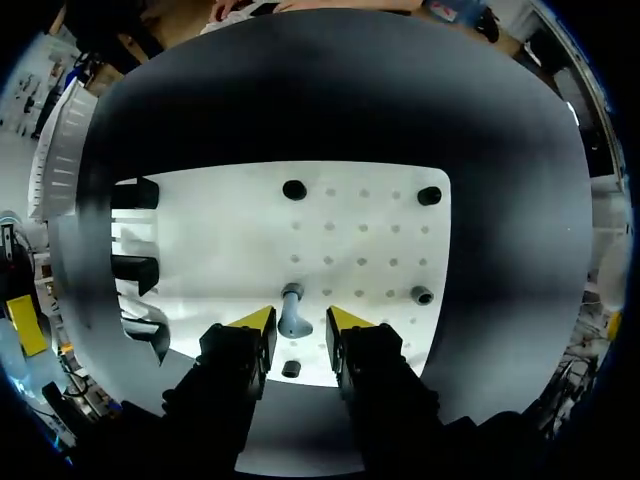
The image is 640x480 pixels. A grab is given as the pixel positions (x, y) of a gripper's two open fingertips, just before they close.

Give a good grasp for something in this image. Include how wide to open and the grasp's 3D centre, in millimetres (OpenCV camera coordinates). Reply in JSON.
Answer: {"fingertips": [[155, 225], [163, 166]], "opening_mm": 46, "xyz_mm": [-114, -29, 129]}

